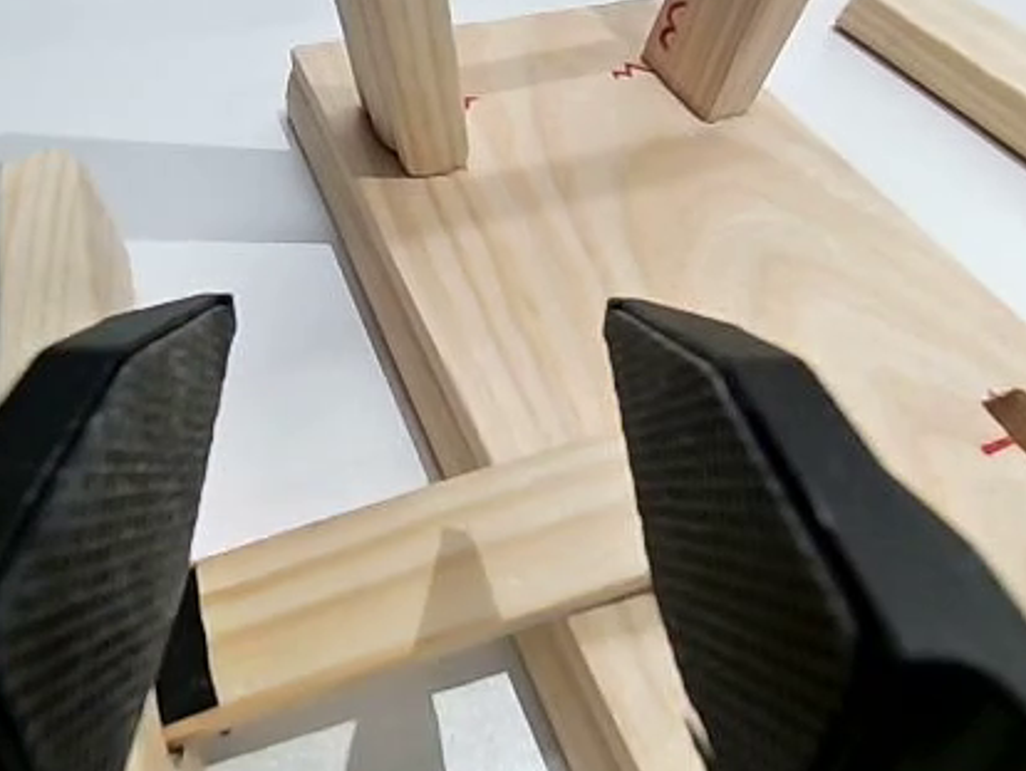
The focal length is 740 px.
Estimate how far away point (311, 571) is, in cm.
12.9
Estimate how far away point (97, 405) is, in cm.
6.7
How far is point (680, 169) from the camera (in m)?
0.22
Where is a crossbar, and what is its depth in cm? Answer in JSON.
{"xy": [427, 581], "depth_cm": 12.8}
